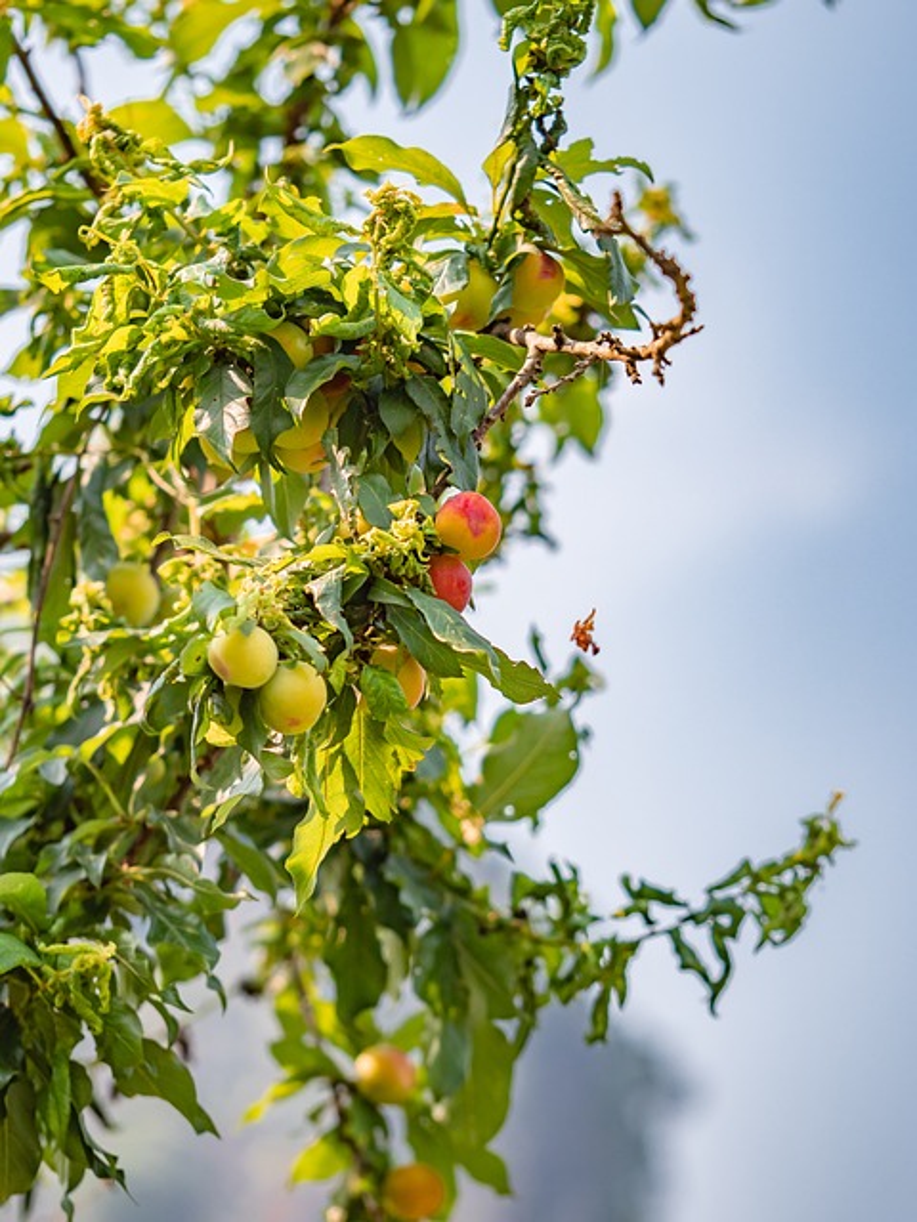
nearer item, point 20,797 vs point 371,407 ... point 371,407
the plum tree branch @ 604,338 z-depth ... 1.19 meters
camera distance difference point 58,957 vs point 218,631 ... 0.21 meters
depth of the ripening plum @ 533,287 ... 1.31 meters
est. distance point 218,631 to the ripening plum @ 533,287 ... 0.31 meters
estimated 3D distance, point 20,797 to the plum tree branch @ 604,338 ... 0.50 meters
